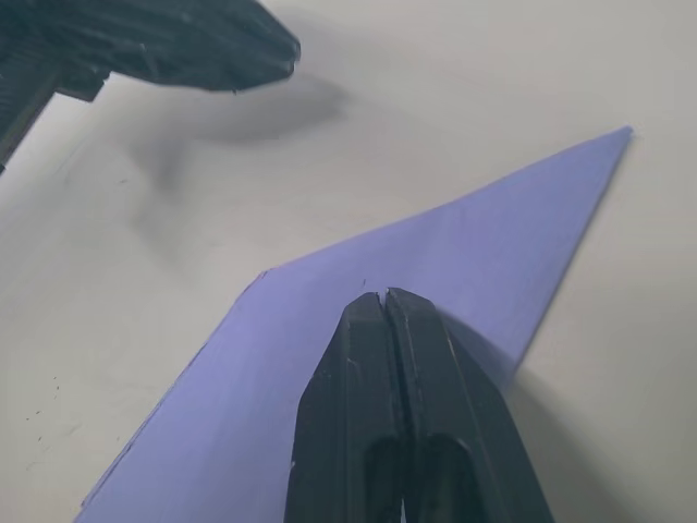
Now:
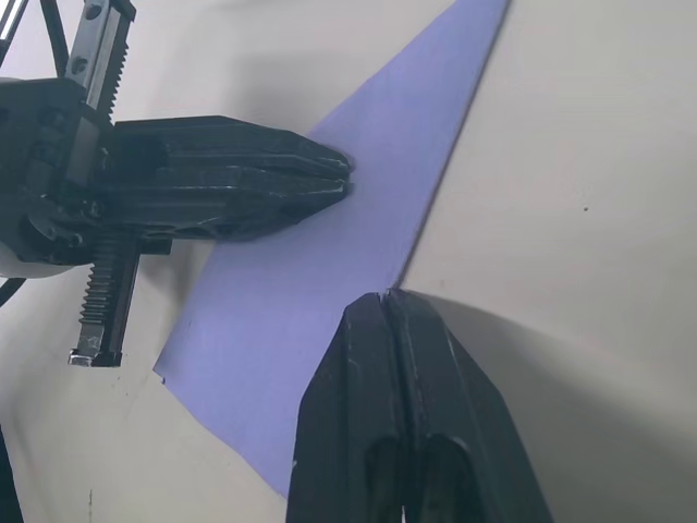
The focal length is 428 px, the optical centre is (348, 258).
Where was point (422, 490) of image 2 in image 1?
on the gripper
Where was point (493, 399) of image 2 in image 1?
on the gripper
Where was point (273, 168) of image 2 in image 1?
moved
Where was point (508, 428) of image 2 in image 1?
on the gripper
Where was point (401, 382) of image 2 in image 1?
on the gripper
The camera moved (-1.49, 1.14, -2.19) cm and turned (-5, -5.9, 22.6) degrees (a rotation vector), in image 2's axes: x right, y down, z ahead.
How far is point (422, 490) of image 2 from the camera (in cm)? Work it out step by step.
Same point in image 1: it moves with the camera, so can't triangulate
Estimated depth ≈ 6.1 cm
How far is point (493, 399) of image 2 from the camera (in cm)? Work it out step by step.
Same point in image 1: it moves with the camera, so can't triangulate
Estimated depth ≈ 6.5 cm
